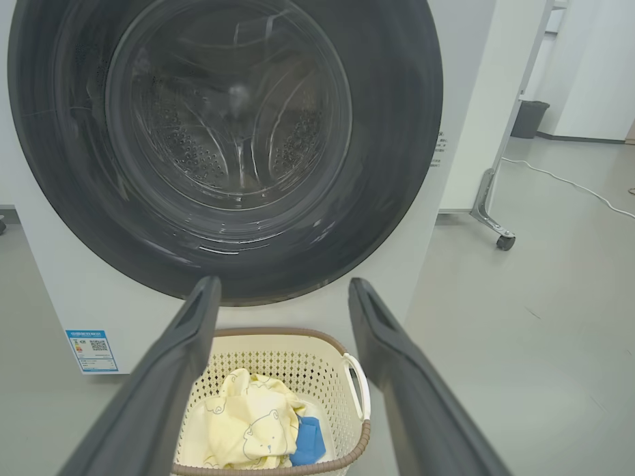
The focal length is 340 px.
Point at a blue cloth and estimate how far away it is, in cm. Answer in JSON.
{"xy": [311, 446], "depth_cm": 50.4}
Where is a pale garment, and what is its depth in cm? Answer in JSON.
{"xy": [257, 408], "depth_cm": 46.4}
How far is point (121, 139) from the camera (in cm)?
41.4
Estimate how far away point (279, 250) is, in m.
0.465
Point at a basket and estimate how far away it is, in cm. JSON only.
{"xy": [293, 354], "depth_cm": 58.2}
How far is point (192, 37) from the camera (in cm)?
37.6
